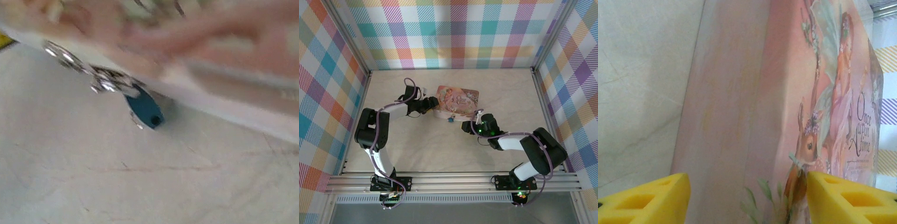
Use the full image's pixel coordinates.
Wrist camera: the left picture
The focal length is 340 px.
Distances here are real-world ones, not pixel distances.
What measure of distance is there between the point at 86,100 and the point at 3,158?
0.395 feet

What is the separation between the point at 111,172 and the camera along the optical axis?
20.5 cm

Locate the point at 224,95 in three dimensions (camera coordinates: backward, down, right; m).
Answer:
(-0.072, -0.003, 0.016)

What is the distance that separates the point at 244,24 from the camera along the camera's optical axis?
0.061 metres

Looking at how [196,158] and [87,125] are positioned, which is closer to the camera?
[196,158]

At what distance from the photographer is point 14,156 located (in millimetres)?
300

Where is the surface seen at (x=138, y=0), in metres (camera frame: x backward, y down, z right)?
(-0.088, -0.028, -0.003)

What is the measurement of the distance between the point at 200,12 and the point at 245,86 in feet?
0.061

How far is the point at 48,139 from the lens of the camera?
0.882 feet

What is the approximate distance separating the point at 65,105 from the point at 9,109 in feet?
0.337

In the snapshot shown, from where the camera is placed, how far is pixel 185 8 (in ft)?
0.242

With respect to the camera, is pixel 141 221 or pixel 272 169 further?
pixel 141 221

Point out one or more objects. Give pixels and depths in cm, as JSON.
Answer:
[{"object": "padlock", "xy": [145, 110], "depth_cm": 17.1}]

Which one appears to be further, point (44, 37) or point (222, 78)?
point (44, 37)

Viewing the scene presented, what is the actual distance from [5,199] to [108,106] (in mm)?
136

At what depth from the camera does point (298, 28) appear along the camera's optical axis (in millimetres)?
54

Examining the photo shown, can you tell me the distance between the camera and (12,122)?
1.065ft

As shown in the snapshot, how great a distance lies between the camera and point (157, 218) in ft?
0.560
